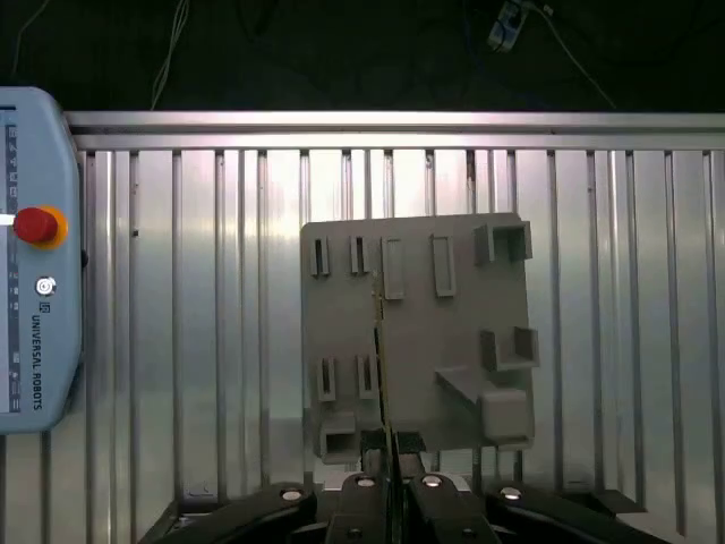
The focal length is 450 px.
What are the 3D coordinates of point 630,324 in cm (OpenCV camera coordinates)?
(26.1, 4.5, 43.1)

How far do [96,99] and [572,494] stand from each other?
142.6cm

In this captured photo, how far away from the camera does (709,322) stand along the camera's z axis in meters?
0.433

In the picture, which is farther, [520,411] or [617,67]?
[617,67]

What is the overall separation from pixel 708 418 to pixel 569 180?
267mm

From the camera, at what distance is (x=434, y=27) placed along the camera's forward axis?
4.191ft

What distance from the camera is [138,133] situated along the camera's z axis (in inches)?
16.50

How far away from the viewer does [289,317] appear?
0.417 m

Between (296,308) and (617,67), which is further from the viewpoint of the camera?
(617,67)

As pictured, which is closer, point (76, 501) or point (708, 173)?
point (76, 501)

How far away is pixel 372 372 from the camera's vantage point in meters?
0.393

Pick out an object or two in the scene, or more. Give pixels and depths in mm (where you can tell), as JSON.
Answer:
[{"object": "ram", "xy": [383, 374]}, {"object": "teach pendant", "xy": [34, 261], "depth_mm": 375}, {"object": "tray", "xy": [431, 329], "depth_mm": 414}]

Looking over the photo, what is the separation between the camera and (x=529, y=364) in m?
0.381

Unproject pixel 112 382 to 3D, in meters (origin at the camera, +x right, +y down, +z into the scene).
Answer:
(-0.228, 0.095, 0.409)

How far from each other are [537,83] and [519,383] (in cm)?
115.7

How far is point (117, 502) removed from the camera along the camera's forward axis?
404mm

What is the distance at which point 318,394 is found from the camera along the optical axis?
388 millimetres

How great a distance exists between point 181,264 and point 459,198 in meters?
0.268
